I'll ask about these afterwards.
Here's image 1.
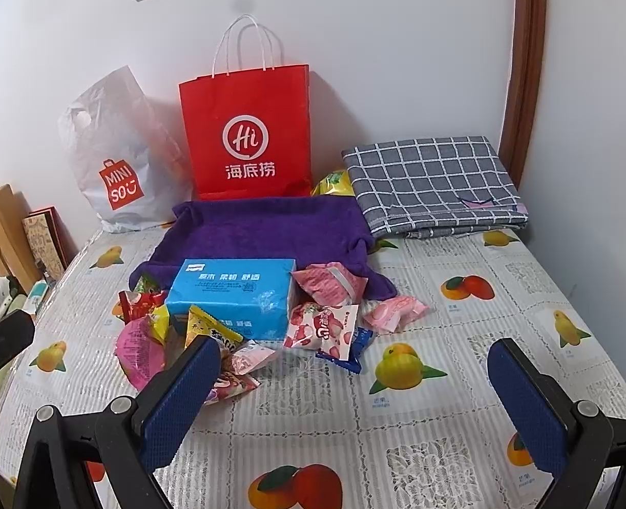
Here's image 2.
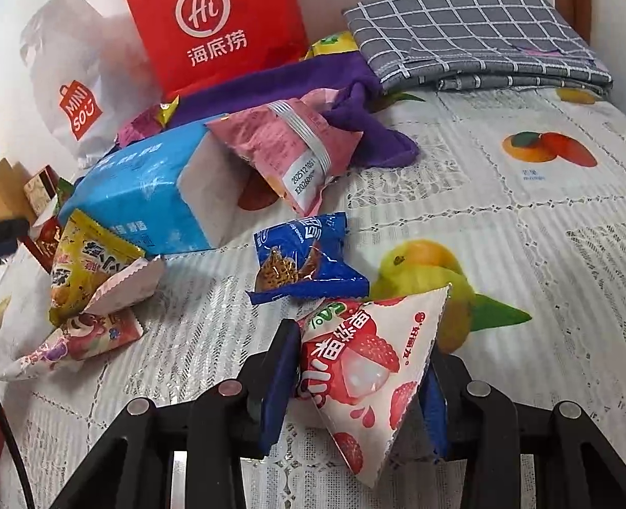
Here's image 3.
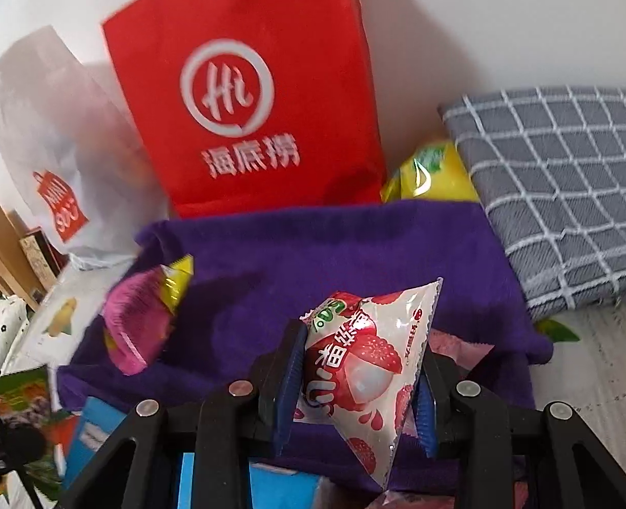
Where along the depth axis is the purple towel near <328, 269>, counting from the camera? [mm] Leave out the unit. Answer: 260
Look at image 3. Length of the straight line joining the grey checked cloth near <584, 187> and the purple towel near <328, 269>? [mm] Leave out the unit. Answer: 242
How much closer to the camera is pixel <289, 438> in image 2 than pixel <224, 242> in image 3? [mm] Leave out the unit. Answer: 204
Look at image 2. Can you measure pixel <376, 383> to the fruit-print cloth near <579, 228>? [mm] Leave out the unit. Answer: 143
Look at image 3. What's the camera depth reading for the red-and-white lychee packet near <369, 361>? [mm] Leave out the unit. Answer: 94
